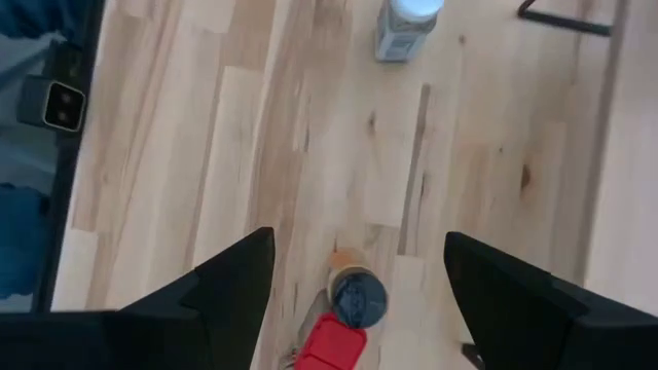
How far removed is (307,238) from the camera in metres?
0.37

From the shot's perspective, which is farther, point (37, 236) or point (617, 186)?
point (37, 236)

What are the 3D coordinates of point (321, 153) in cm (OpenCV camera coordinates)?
(-1.0, -3.8, 37.5)

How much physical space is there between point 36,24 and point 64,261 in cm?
26.3

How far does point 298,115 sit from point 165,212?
7.16 inches

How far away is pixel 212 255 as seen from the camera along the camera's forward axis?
14.45 inches

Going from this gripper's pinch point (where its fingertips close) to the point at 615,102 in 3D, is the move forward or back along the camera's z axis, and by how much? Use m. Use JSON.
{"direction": "forward", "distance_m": 0.128}

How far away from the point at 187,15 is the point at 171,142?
0.14 meters

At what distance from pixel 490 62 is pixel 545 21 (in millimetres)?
83

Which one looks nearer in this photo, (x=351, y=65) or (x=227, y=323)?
(x=227, y=323)

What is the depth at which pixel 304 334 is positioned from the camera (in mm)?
370

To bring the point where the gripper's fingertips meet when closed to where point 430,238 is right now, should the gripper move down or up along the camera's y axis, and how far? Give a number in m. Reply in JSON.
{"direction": "down", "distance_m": 0.039}

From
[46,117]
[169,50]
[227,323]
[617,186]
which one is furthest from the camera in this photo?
[169,50]

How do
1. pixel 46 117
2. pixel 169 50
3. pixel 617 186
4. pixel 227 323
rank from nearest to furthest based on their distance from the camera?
pixel 227 323 → pixel 617 186 → pixel 46 117 → pixel 169 50

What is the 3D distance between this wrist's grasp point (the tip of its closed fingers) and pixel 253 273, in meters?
0.04

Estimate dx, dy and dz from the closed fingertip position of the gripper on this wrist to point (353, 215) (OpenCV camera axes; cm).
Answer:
(1.5, 1.2, 26.6)

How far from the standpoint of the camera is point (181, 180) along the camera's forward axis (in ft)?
1.20

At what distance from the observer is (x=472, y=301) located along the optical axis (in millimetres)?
90

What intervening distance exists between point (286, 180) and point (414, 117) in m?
0.16

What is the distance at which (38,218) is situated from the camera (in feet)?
1.24

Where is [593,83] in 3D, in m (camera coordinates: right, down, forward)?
(0.311, -0.123, 0.390)

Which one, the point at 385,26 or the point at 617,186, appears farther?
the point at 385,26

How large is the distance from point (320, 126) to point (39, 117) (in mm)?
269

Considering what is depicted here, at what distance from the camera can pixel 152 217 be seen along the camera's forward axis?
36.5 centimetres

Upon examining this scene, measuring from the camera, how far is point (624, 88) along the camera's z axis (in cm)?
23.7

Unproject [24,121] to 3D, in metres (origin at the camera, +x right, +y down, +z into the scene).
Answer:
(-0.286, -0.062, 0.309)

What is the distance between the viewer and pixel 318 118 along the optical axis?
37.5 cm
